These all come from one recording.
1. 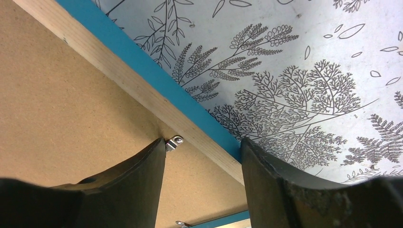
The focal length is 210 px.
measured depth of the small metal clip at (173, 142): 14.8 centimeters
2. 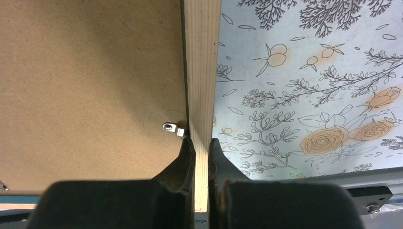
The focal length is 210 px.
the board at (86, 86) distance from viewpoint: 13.2 centimeters
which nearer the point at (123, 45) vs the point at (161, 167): the point at (123, 45)
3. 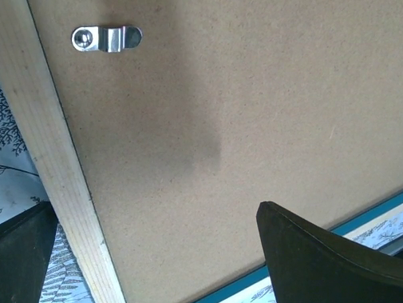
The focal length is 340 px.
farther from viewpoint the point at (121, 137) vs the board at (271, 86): the board at (271, 86)
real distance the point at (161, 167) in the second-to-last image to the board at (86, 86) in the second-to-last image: 9.5 centimeters
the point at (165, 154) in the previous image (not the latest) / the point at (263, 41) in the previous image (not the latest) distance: 11.6 centimeters
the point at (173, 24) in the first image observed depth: 10.5 centimeters
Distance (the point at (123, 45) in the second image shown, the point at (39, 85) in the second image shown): 6.9 centimeters
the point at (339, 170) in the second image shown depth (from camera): 22.3 centimeters
